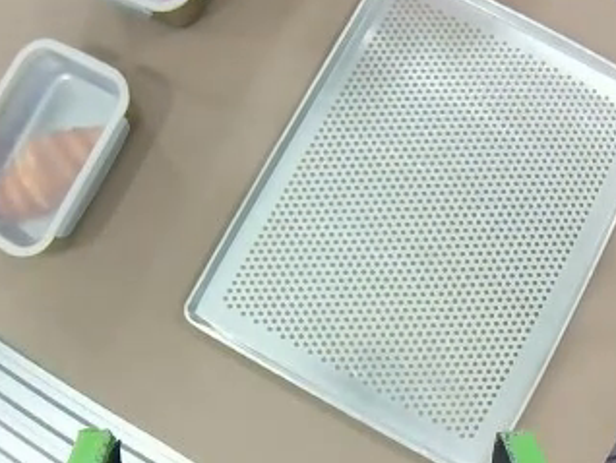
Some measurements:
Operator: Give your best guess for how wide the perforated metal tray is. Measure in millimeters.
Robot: Approximately 311 mm
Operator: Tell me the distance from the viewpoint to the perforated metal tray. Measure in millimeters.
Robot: Approximately 627 mm
